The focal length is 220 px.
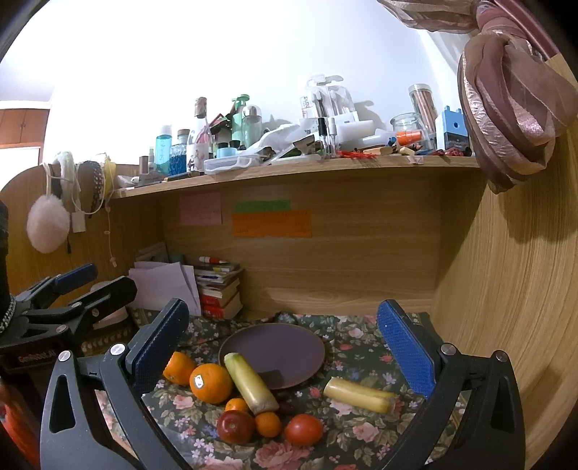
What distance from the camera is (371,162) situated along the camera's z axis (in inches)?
10.14

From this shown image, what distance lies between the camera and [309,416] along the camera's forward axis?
0.21 m

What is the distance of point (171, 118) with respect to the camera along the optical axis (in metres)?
0.58

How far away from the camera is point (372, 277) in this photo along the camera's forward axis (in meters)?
0.49

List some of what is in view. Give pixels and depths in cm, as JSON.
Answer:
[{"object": "dark round plate", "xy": [285, 344], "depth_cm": 41.4}, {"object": "tomato", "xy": [303, 429], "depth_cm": 18.5}, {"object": "dark red apple", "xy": [235, 427], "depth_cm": 18.8}]

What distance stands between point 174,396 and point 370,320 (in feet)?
1.44

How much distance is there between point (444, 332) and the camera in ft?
1.15

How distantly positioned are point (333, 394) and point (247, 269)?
0.39 m

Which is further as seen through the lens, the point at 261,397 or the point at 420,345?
the point at 261,397

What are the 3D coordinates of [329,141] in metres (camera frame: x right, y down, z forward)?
(0.062, -0.133, 0.277)

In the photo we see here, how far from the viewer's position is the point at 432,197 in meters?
0.41

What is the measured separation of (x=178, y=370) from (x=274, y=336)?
215mm

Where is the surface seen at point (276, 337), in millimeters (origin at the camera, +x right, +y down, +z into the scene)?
(-14, 202, 436)

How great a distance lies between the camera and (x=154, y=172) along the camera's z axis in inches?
15.85

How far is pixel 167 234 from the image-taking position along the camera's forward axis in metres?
0.64

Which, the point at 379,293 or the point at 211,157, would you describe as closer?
the point at 211,157

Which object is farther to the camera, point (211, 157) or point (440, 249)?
point (440, 249)

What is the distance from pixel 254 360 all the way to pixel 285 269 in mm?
246
